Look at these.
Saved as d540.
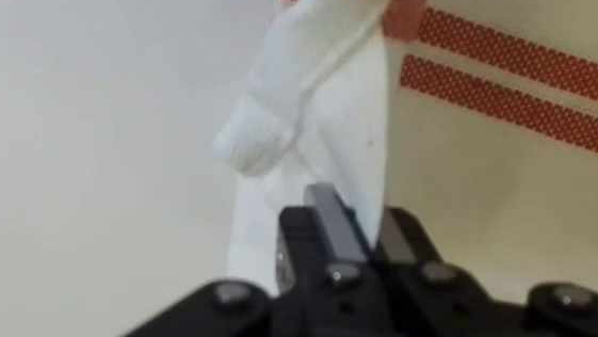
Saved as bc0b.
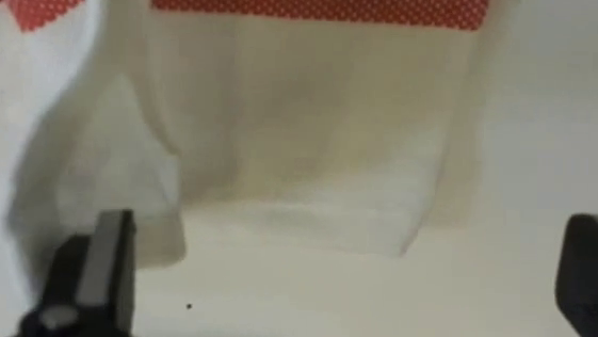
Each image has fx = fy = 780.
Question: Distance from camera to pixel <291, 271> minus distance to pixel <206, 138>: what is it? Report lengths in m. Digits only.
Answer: 0.036

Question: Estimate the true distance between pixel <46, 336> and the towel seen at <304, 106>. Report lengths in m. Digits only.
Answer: 0.118

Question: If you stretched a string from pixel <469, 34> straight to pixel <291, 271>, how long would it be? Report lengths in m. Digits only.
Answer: 0.092

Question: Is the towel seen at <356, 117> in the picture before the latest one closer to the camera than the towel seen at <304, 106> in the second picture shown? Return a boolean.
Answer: true

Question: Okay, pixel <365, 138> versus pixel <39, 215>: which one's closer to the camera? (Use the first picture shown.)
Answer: pixel <365, 138>

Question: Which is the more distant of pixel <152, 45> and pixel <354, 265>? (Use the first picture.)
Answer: pixel <152, 45>

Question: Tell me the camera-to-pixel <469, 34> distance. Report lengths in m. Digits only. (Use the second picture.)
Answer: 0.205

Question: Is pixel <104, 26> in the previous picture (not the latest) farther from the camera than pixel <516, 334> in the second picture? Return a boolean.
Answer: false

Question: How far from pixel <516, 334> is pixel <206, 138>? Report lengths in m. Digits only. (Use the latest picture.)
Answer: 0.135

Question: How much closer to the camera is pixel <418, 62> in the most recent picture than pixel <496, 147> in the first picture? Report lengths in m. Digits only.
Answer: 0.042

